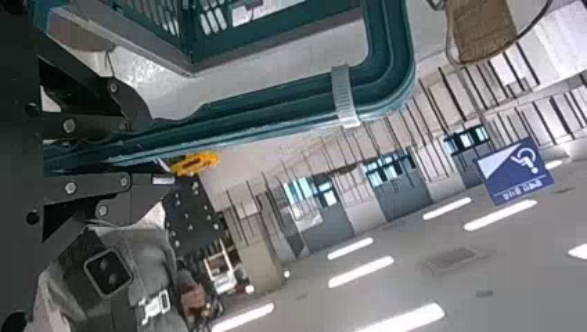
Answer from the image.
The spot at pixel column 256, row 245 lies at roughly 6.83 m from the camera.
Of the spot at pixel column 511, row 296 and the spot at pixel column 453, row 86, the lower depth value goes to the spot at pixel column 511, row 296.
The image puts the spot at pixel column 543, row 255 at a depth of 3.30 m.
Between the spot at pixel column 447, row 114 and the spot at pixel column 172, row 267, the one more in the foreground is the spot at pixel column 172, row 267.
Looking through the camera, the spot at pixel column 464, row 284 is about 3.45 m away.
